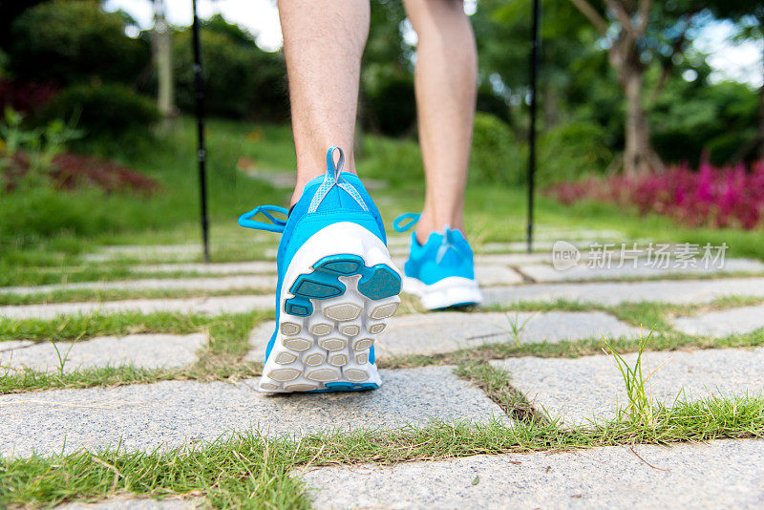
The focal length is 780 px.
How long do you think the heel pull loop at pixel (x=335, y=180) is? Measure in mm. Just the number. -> 55
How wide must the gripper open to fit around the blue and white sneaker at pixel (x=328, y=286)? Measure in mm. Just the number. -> 93
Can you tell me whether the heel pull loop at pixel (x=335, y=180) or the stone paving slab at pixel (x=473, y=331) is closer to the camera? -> heel pull loop
